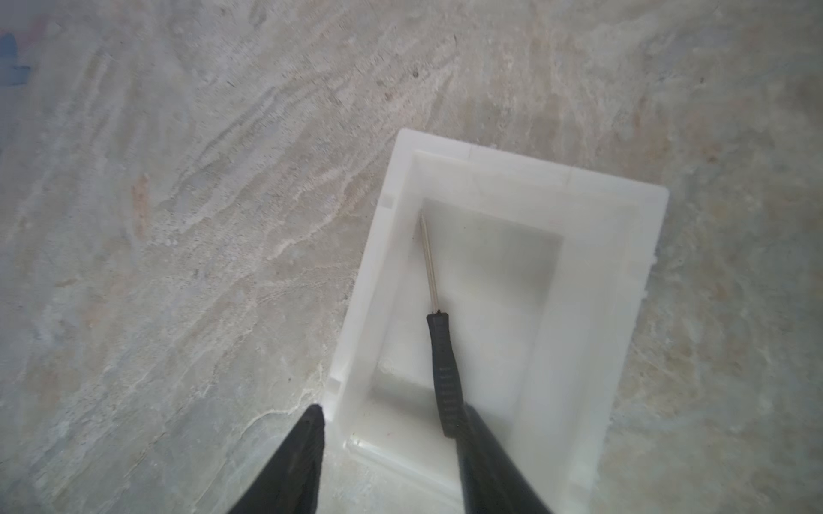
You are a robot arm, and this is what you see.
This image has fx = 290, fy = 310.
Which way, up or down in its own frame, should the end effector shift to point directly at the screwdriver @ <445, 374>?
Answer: It's down in the gripper's frame.
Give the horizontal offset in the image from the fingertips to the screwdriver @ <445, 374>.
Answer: That's 3.2 centimeters to the right.
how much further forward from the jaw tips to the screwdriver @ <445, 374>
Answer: Still 7.3 centimeters.
